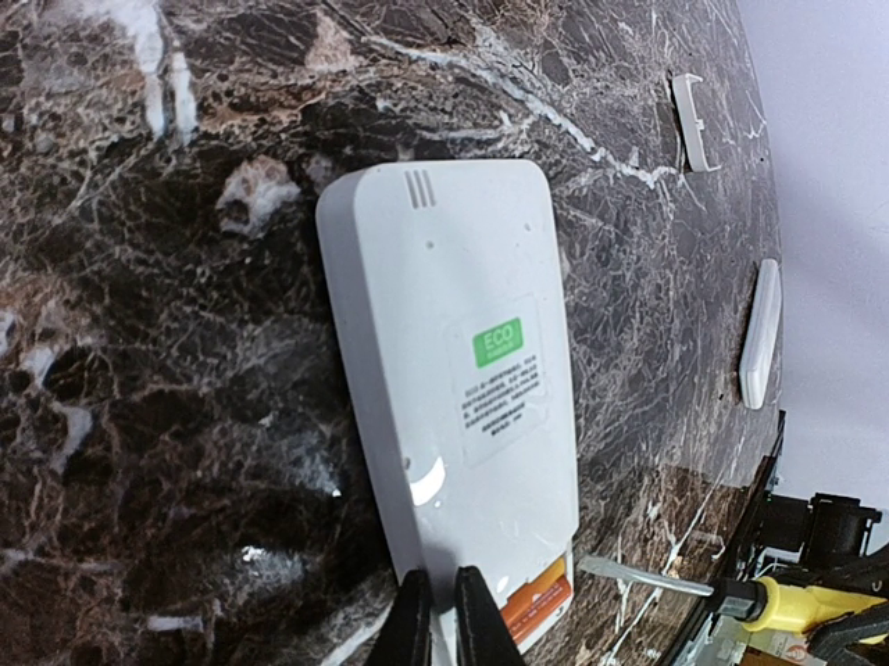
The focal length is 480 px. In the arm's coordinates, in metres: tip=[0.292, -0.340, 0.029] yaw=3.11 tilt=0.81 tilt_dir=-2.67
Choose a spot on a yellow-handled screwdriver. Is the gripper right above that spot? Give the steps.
Yellow-handled screwdriver: pixel (764, 604)
Going straight down, the gripper lands at: (397, 560)
Error right in the picture ~ 0.086 m
Error up in the picture ~ -0.034 m
Picture right, in the arm's axes = (cos(yaw), sin(yaw)) = (cos(3.11), sin(3.11)) = (-1.000, 0.032)
Picture up, in the arm's axes = (-sin(yaw), cos(yaw)) = (-0.032, -1.000)
Move = error right * picture right + error up * picture up = 0.086 * (-1.000, 0.032) + (-0.034) * (-0.032, -1.000) = (-0.085, 0.037) m
Goal = tip + move = (0.292, -0.340) + (-0.085, 0.037) = (0.207, -0.303) m
Length of the move = sqrt((-0.085)**2 + 0.037**2) = 0.093 m
Lined up (within 0.02 m)? 0.093 >= 0.02, so no
